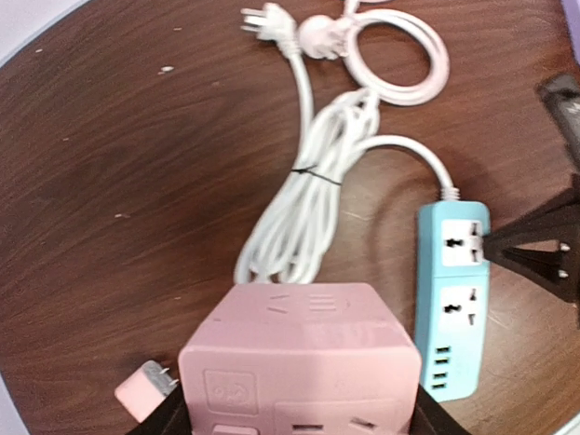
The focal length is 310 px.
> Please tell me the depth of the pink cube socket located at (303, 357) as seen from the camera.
6.6 centimetres
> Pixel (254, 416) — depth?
6.7 centimetres
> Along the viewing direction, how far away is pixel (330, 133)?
23.0 centimetres
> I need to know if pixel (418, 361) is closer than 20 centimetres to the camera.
yes
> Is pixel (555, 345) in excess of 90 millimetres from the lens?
yes
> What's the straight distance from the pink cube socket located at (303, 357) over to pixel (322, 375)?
0.7 centimetres
